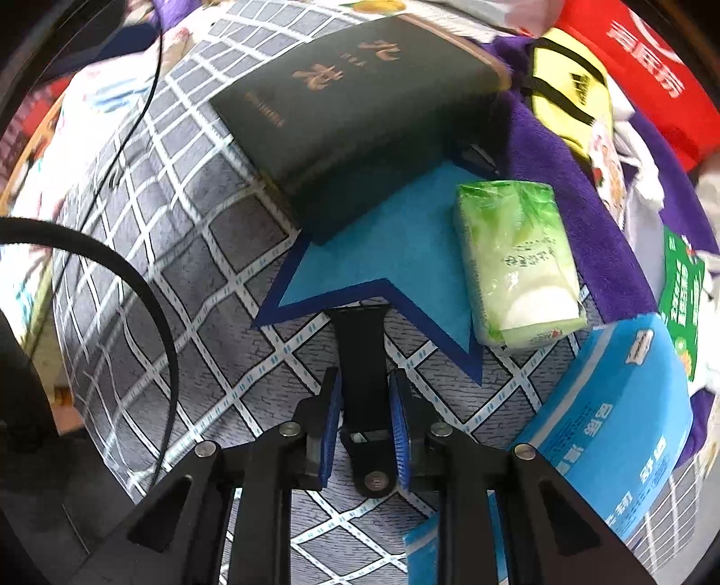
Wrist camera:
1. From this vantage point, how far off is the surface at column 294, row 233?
Roughly 12.9 centimetres.
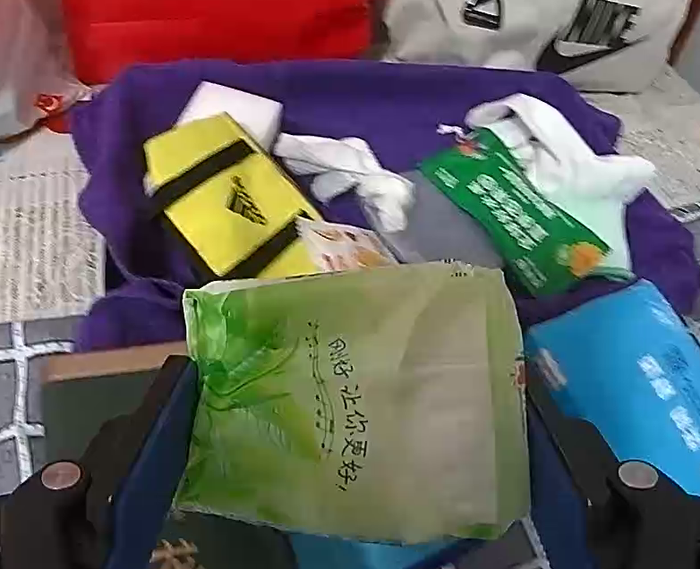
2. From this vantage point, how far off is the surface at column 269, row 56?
Roughly 37.1 centimetres.
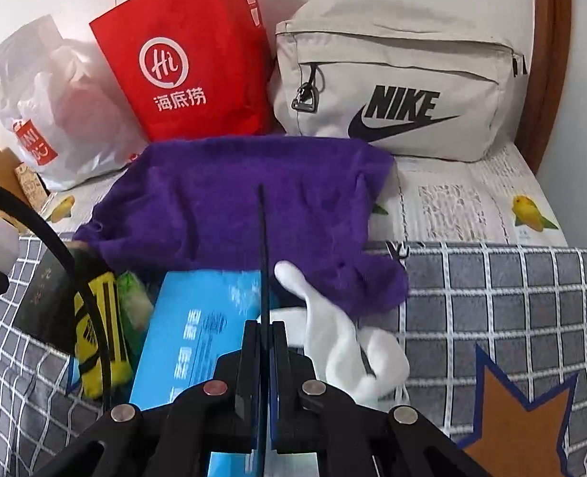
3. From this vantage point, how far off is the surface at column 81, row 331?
Roughly 20.8 centimetres.
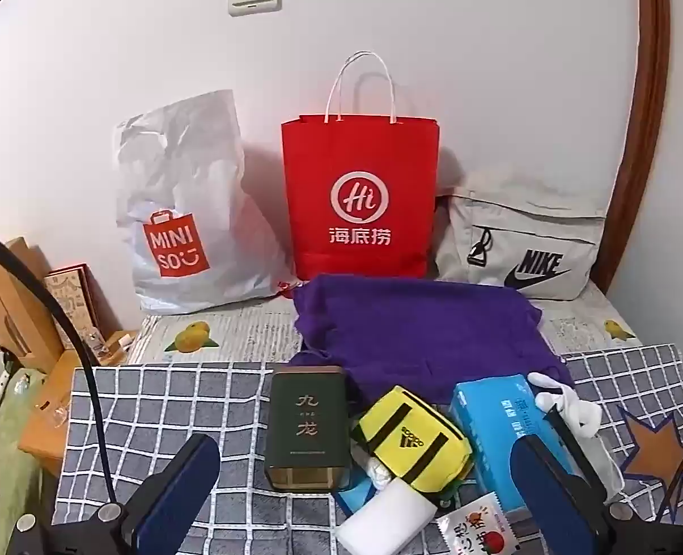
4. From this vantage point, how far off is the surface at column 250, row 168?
Roughly 61.8 centimetres.
